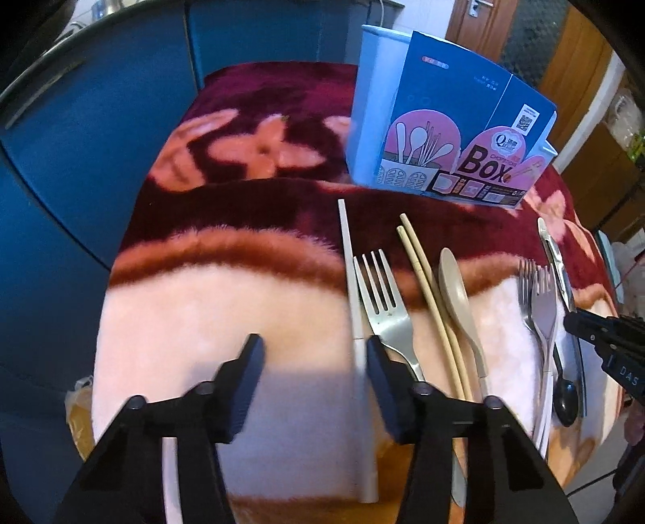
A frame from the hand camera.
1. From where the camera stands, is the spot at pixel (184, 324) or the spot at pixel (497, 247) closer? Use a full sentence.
Of the spot at pixel (184, 324) and the spot at pixel (497, 247), nearest the camera position is the spot at pixel (184, 324).
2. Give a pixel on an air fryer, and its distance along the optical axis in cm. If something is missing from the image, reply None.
None
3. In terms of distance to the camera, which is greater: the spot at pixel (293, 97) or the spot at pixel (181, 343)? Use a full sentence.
As for the spot at pixel (293, 97) and the spot at pixel (181, 343), the farther away is the spot at pixel (293, 97).
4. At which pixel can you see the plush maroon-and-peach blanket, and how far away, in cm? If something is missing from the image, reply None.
(226, 306), 12.9 cm
